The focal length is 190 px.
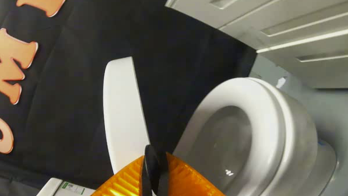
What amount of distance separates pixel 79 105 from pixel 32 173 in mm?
693

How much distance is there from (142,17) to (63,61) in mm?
482

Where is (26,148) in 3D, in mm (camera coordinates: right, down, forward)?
(-869, 388, 865)

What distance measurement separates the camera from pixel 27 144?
86.2 centimetres

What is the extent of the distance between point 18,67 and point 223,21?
1.007 m

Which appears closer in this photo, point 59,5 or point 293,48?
point 293,48

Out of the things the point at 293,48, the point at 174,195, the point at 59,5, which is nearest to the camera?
the point at 174,195

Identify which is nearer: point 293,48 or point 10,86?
point 293,48

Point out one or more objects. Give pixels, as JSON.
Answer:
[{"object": "bowl", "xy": [225, 147]}, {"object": "toilet lid", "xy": [124, 112]}]

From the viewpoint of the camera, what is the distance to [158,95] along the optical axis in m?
0.998

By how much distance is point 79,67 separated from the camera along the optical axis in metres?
0.854

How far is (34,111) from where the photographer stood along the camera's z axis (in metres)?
0.835

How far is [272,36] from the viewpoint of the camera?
1.126ft

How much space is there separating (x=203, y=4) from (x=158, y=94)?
70.5 cm

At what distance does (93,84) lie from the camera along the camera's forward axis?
89.3cm

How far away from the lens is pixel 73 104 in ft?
2.916

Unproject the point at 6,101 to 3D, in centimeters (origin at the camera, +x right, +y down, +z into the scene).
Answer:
(-93.1, 5.7, 77.3)

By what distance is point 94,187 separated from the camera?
1051 millimetres
